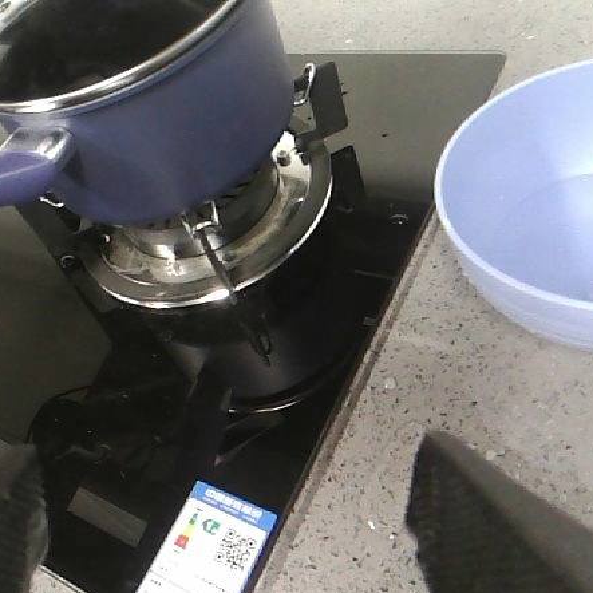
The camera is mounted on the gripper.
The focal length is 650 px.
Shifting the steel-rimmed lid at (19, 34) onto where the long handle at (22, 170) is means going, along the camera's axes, 0.9 in to the right, 3.5 in down and 2.6 in back.
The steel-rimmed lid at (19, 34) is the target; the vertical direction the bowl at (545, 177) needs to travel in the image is up.
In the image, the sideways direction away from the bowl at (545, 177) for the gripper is left.
